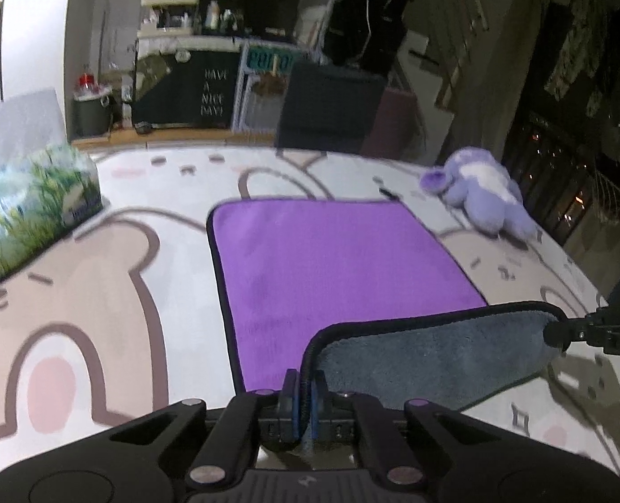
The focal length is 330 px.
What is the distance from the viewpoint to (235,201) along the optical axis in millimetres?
391

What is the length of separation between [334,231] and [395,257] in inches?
2.97

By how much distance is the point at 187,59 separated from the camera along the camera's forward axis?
1607 mm

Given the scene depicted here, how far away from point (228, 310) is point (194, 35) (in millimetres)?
1928

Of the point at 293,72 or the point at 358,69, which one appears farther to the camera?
the point at 358,69

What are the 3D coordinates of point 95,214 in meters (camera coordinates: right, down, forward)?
(-0.245, -0.051, 0.328)

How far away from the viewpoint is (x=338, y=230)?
389 mm

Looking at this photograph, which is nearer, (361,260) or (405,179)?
(361,260)

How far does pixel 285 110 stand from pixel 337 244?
88.5 cm

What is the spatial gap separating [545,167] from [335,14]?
84.03 inches

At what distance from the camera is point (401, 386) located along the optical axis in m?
0.181

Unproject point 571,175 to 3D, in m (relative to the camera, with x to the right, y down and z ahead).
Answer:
(2.167, -0.733, 2.116)

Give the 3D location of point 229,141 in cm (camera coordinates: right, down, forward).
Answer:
(-48.3, -68.7, 194.4)

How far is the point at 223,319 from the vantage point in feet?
0.848

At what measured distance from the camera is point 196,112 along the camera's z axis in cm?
183.6

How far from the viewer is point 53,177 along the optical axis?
25.6cm

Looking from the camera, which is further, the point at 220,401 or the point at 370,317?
the point at 370,317

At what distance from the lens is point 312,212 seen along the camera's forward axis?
16.08 inches

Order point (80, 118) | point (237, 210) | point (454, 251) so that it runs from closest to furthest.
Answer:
point (237, 210) < point (454, 251) < point (80, 118)

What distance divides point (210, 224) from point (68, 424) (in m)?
0.243

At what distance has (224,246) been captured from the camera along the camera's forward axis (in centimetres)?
32.4

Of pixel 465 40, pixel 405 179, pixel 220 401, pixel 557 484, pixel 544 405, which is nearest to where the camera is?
pixel 557 484

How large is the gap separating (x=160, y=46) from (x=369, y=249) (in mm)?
1871
